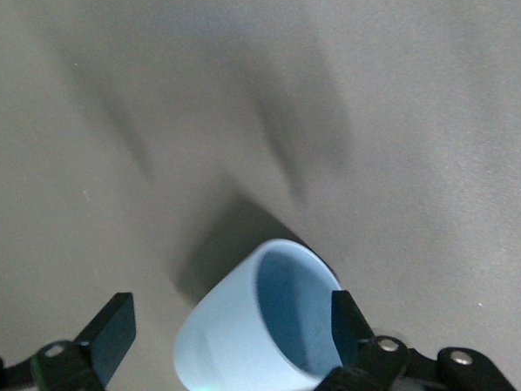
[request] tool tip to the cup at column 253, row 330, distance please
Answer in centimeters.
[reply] approx. 1.2 centimeters
